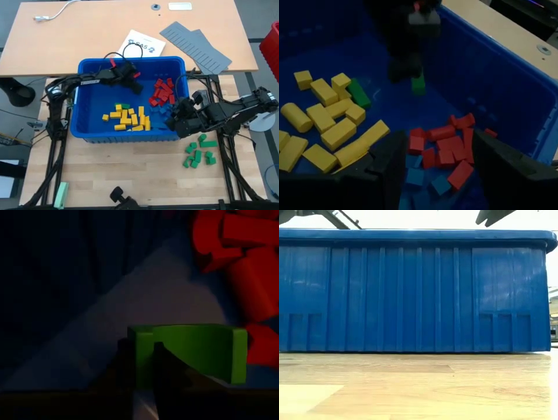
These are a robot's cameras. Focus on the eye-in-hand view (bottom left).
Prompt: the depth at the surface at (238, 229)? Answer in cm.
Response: 21.7 cm.

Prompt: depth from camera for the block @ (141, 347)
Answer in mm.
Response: 90 mm.

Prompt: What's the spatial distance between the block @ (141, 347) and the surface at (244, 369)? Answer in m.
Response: 0.058 m.

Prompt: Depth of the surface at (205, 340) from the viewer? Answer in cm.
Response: 12.0 cm.

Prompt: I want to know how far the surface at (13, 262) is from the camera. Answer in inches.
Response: 3.0 in.

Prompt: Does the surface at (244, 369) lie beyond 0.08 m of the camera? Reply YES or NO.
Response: YES.

